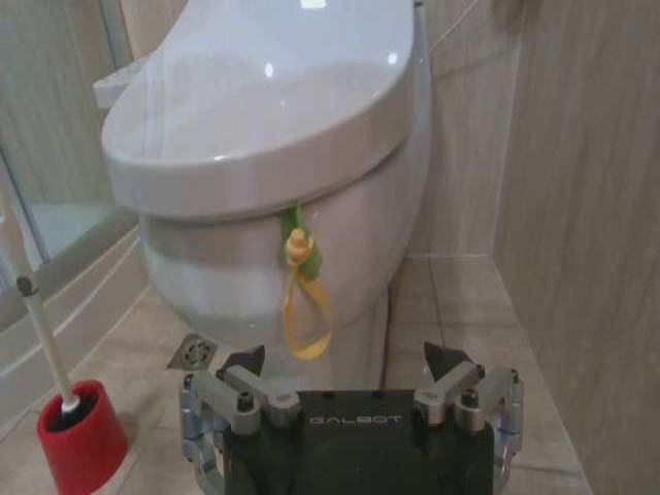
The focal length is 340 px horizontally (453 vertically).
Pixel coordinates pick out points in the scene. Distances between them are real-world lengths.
how far between point <621, 192> and point <462, 171>
A rough figure will do.
478 mm
What's the distance from my viewpoint to point <462, 171>? A rough figure will do.
927 mm
How much distance separates the camera from point <53, 243>? A rough figure will do.
740 mm
Which is more close to camera, point <636, 99> or point <113, 145>?
Point <113, 145>
